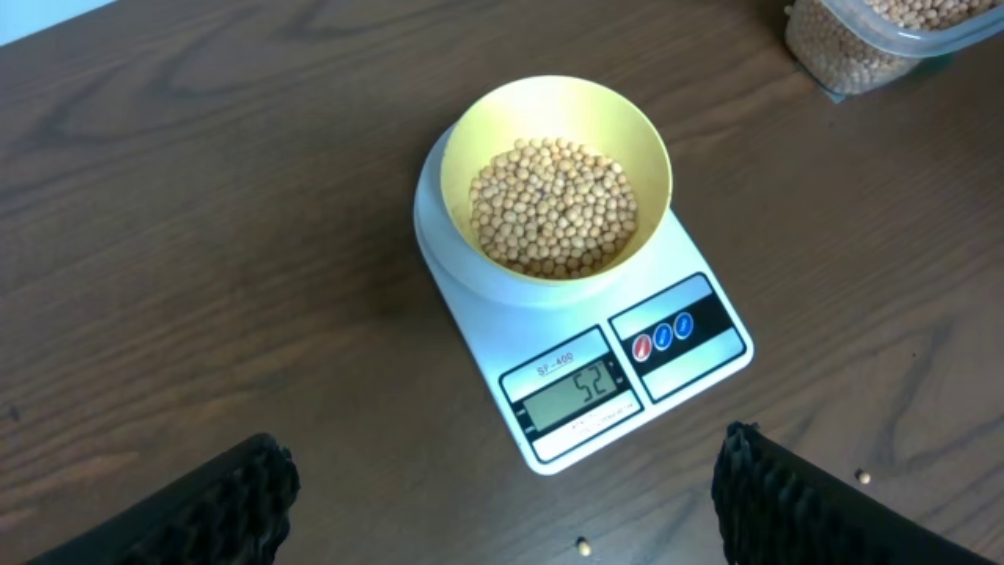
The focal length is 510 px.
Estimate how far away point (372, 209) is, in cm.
34.8
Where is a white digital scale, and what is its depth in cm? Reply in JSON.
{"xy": [598, 352], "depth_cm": 29.7}
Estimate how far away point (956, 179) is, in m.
0.354
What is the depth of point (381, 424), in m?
0.304
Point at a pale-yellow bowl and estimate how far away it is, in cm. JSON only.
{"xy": [545, 107], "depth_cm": 29.3}
